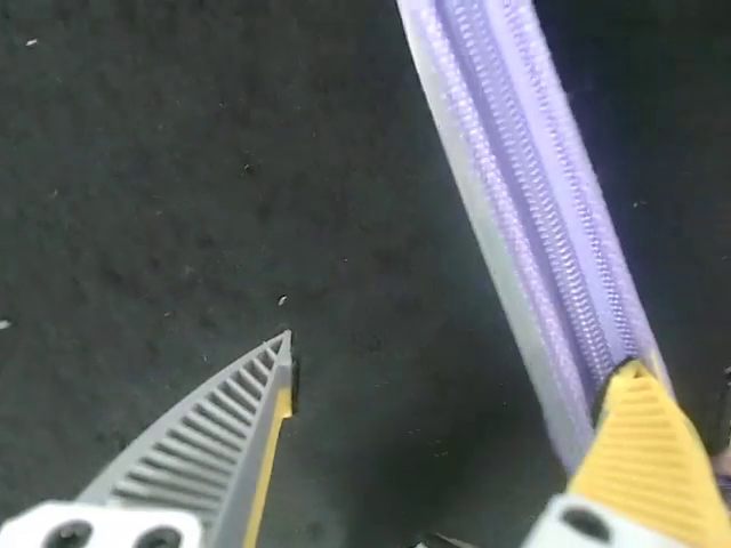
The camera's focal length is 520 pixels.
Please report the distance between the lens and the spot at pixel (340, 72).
Relative to the camera, the spot at pixel (340, 72) sits at a depth of 21.4 centimeters.

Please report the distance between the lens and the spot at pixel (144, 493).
Relative to the camera, the spot at pixel (144, 493) sits at a depth of 8.0 centimeters.

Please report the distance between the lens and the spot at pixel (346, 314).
Relative to the camera, the spot at pixel (346, 314) sits at a depth of 23.2 centimeters.

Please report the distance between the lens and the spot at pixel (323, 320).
Relative to the camera, the spot at pixel (323, 320) sits at a depth of 23.3 centimeters.

